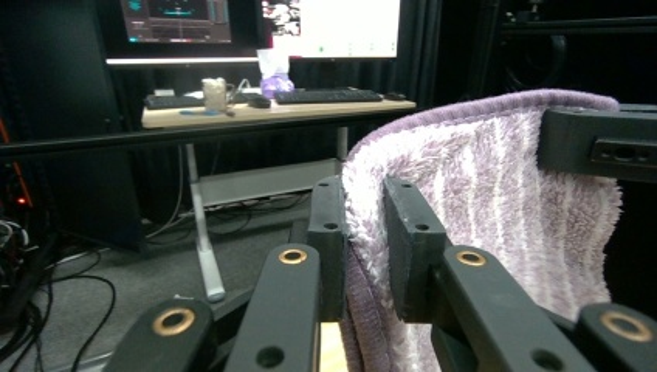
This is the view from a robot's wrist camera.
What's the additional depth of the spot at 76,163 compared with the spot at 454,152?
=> 125.9 cm
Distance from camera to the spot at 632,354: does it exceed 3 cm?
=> yes
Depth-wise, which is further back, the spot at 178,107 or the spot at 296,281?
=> the spot at 178,107
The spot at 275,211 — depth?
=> 203.7 cm
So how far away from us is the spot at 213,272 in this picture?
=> 142.1 cm
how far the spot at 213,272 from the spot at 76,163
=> 72.0 cm
